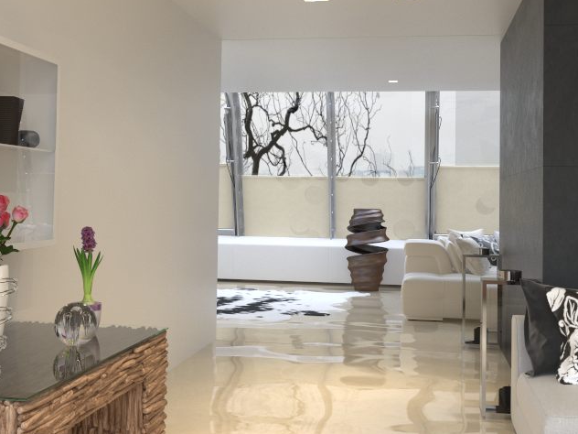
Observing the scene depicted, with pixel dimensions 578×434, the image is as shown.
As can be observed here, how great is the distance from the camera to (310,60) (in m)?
8.95

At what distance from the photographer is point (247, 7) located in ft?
21.2

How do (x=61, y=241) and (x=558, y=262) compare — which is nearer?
(x=61, y=241)

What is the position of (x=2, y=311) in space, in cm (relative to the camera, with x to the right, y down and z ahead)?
(-95, 31, 270)

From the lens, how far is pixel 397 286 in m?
13.1

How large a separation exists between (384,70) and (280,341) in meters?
3.57

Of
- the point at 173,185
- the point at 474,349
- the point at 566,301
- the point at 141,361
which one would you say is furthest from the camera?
the point at 474,349

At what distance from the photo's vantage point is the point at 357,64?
9.16 m

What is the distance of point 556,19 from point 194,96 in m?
3.15

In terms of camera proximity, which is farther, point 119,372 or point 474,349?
point 474,349

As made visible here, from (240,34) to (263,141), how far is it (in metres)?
5.63

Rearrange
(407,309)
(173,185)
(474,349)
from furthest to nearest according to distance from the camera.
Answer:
(407,309), (474,349), (173,185)

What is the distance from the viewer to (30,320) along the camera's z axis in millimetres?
4118

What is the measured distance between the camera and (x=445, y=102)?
490 inches

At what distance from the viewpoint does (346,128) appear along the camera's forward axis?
12868 millimetres

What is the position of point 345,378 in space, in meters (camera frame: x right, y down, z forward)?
(0.43, 1.23, 6.29)

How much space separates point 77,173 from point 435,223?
9194 millimetres

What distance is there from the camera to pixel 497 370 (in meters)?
5.20

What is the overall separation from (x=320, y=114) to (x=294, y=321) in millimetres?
4704

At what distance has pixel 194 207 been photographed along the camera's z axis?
703cm

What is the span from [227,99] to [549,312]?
8857 mm

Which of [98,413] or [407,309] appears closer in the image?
[98,413]

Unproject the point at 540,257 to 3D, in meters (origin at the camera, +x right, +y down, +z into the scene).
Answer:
(1.58, 0.25, 5.16)
